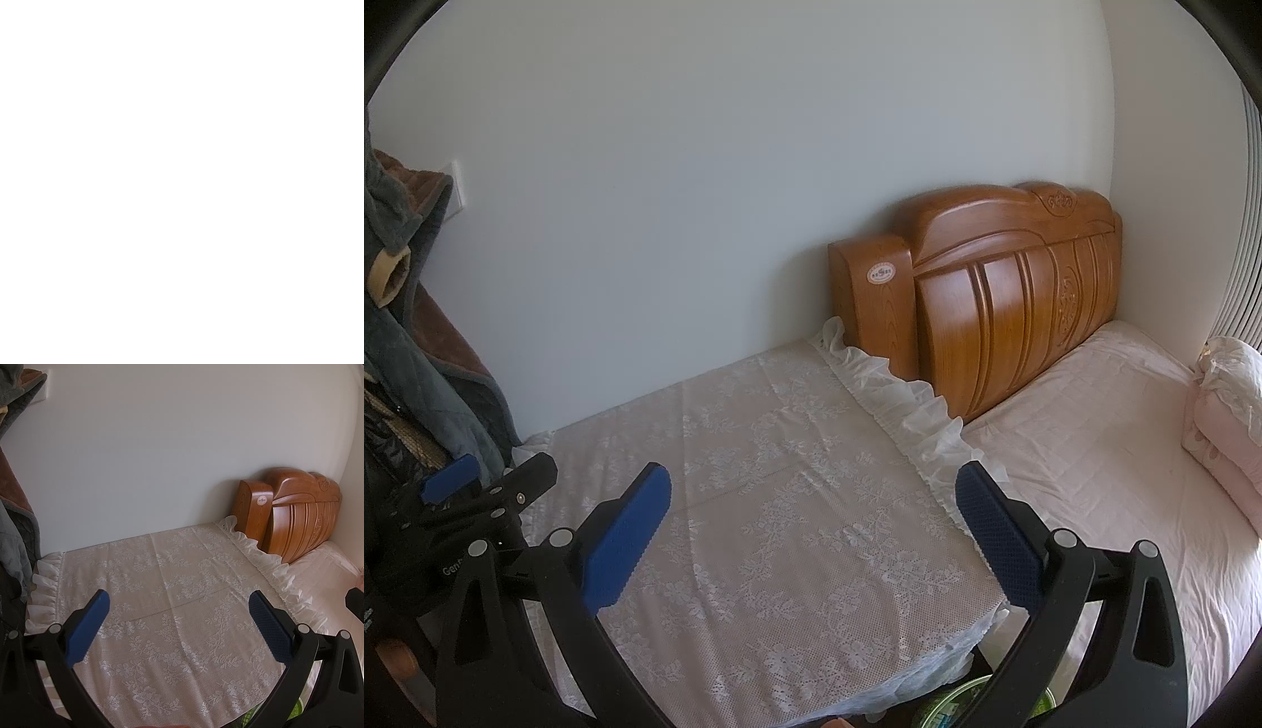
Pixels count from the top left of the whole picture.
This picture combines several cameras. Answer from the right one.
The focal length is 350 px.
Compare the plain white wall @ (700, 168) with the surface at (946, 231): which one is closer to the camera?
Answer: plain white wall @ (700, 168)
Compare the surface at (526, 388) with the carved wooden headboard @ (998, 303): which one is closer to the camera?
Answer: surface at (526, 388)
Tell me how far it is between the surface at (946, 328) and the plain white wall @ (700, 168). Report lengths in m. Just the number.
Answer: 0.552
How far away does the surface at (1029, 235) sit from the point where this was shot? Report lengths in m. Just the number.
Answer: 0.723
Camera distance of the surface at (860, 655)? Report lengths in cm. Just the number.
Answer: 25.0
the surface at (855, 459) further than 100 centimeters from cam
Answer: No
